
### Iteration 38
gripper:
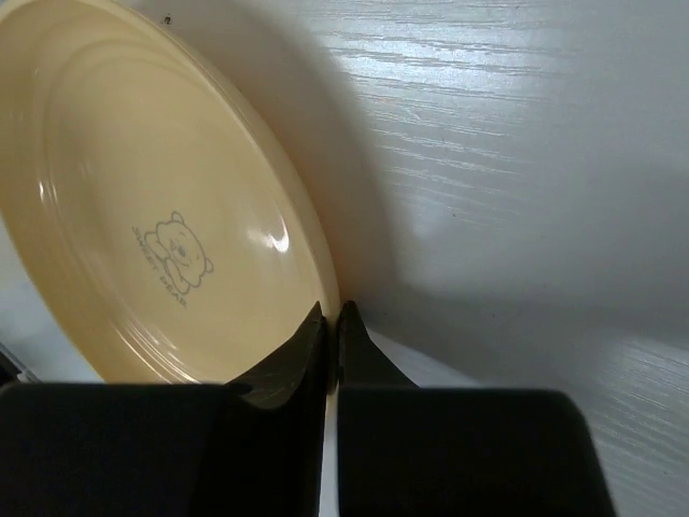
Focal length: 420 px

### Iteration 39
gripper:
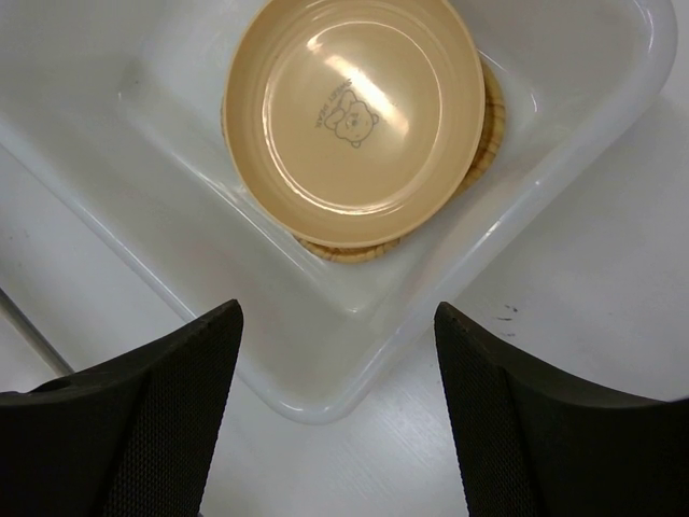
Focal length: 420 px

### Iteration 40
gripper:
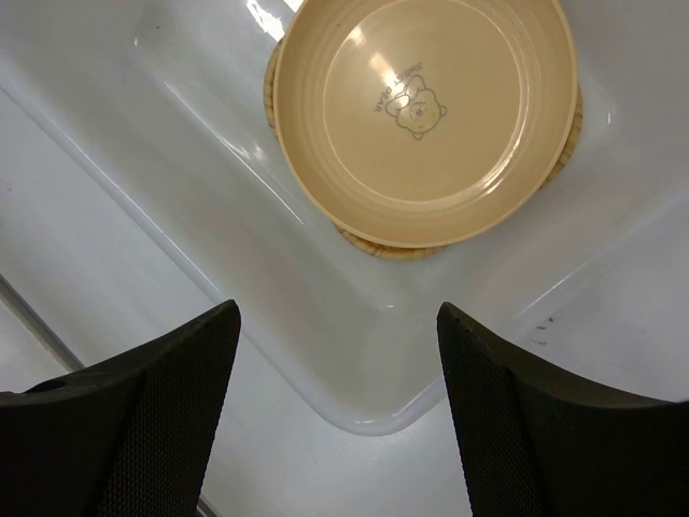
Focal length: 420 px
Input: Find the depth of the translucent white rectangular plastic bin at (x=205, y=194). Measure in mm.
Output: about 308 millimetres
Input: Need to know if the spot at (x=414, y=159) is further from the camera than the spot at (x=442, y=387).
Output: yep
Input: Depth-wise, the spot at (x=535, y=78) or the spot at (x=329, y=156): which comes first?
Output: the spot at (x=535, y=78)
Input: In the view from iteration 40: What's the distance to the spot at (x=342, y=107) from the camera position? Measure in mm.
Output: about 311 millimetres
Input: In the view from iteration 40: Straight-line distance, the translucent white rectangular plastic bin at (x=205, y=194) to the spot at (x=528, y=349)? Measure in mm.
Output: about 294 millimetres
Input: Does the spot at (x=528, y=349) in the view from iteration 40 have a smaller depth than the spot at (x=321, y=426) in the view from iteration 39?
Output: yep
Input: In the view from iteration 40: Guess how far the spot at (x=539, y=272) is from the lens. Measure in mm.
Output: about 238 millimetres
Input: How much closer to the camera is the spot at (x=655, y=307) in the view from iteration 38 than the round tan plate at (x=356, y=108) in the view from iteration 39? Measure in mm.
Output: 234 millimetres
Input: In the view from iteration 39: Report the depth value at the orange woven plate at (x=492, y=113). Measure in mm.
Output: about 296 millimetres
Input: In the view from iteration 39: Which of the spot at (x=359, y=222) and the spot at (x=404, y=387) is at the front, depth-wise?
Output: the spot at (x=359, y=222)
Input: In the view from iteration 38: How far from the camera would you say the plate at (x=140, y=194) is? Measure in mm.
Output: about 185 millimetres
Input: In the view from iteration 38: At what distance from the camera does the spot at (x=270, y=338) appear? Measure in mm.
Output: about 175 millimetres
